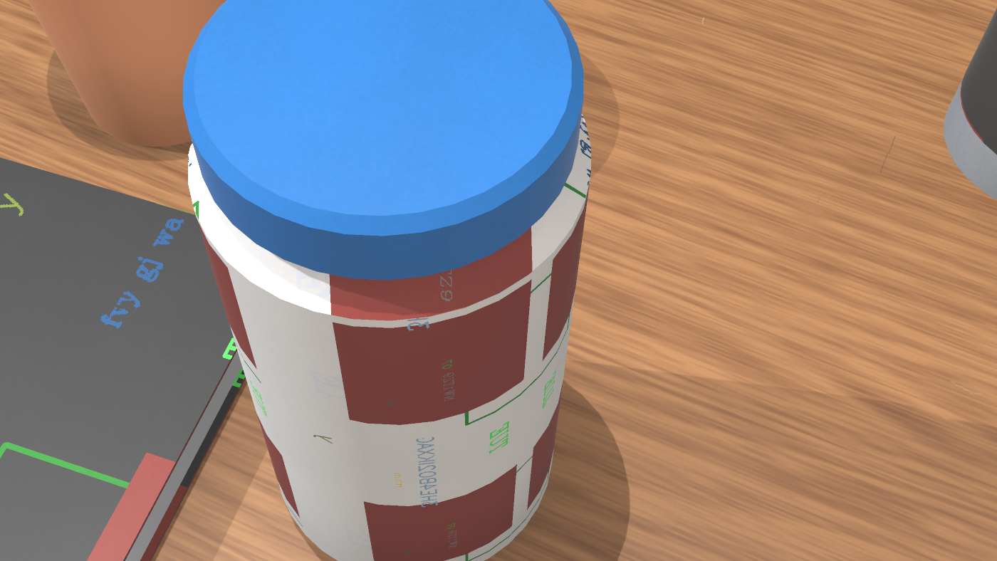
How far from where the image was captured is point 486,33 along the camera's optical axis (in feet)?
0.617

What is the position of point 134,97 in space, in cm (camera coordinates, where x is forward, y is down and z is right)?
(33.0, -5.0, -10.0)

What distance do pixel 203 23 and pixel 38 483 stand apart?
0.410 feet

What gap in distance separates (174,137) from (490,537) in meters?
0.157

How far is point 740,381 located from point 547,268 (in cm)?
13.4

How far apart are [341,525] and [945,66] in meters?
0.241

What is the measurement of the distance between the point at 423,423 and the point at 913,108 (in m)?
0.222

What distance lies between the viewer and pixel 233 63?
0.183 metres

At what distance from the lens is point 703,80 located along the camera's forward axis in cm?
37.0

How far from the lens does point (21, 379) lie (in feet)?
0.950

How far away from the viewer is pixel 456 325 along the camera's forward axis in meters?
0.187

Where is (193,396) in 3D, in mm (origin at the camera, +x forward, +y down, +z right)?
(288, 28, -73)

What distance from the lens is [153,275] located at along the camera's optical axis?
30.7 cm

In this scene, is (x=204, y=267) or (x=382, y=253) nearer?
(x=382, y=253)

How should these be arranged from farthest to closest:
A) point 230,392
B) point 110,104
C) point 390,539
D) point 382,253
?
point 110,104 > point 230,392 > point 390,539 > point 382,253

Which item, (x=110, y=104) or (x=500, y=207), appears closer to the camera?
(x=500, y=207)

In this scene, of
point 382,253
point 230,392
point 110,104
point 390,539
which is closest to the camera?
point 382,253

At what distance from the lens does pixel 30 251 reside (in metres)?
0.310

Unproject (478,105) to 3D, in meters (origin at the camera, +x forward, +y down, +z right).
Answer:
(0.180, -0.026, -0.003)

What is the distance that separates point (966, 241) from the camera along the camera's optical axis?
33.8 centimetres

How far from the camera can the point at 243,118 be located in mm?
177

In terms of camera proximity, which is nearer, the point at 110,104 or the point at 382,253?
the point at 382,253
